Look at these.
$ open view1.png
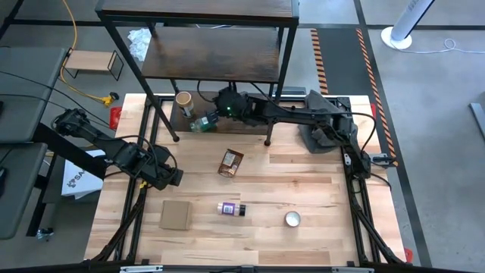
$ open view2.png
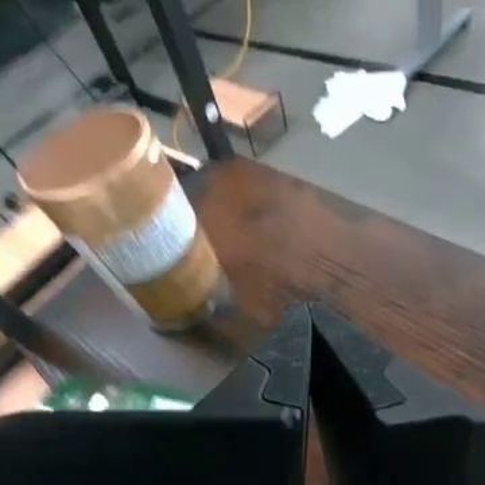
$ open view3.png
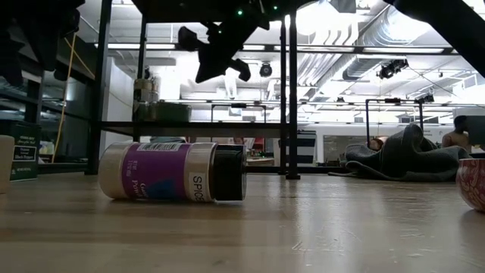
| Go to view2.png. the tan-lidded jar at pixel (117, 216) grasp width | 5 cm |
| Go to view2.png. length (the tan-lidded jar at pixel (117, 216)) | 12 cm |
